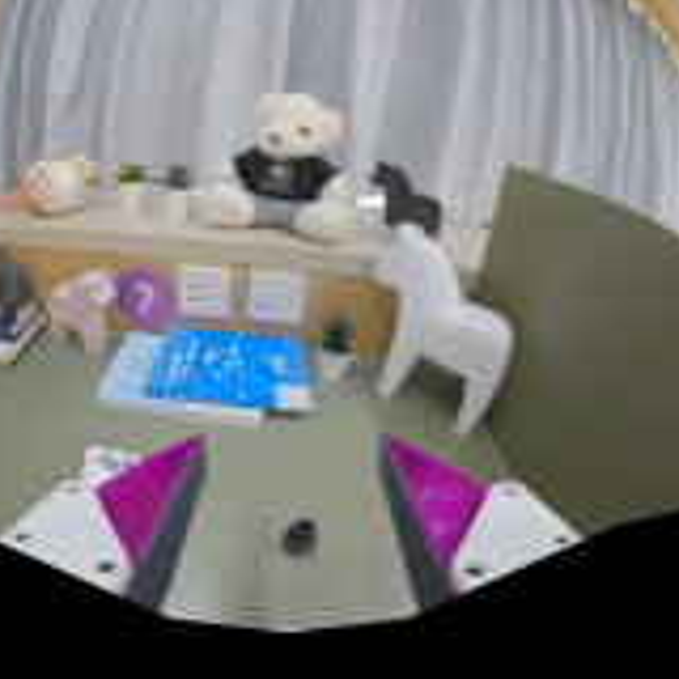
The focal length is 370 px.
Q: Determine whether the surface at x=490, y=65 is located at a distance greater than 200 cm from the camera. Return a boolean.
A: false
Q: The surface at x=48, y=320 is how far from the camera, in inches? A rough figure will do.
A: around 22 in
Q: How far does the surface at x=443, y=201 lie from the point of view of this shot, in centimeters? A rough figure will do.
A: around 102 cm
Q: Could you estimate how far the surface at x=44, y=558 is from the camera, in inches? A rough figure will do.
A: around 2 in
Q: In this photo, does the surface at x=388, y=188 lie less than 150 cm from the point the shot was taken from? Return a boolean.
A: true
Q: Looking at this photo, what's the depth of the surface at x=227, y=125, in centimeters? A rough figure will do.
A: around 78 cm
